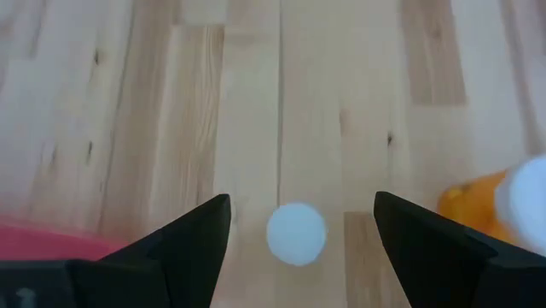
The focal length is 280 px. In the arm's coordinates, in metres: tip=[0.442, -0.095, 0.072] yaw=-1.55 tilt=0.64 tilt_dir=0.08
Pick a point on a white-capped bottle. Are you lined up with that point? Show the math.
White-capped bottle: at (522, 205)
Going straight down, the gripper lands at: (300, 207)
Error right in the picture ~ 0.093 m
Error up in the picture ~ 0.000 m
Picture right, in the arm's axes = (cos(yaw), sin(yaw)) = (cos(-1.55), sin(-1.55)) = (0.021, -1.000)
Picture up, in the arm's axes = (-sin(yaw), cos(yaw)) = (1.000, 0.021)
Move = error right * picture right + error up * picture up = 0.093 * (0.021, -1.000) + 0.000 * (1.000, 0.021) = (0.002, -0.093) m
New position = tip + move = (0.442, -0.095) + (0.002, -0.093) = (0.444, -0.188) m
Distance to move = sqrt(0.002**2 + (-0.093)**2) = 0.093 m
Lined up (within 0.02 m)? 0.093 >= 0.02, so no
